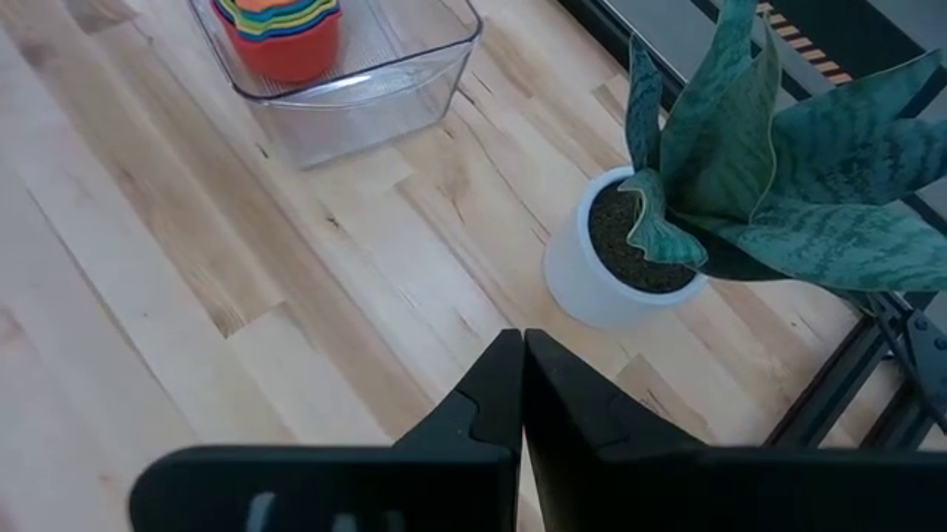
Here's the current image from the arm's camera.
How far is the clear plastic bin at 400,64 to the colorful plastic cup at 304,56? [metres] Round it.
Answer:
0.08
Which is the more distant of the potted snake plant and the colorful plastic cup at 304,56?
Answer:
colorful plastic cup
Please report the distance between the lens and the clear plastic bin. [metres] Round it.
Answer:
0.41
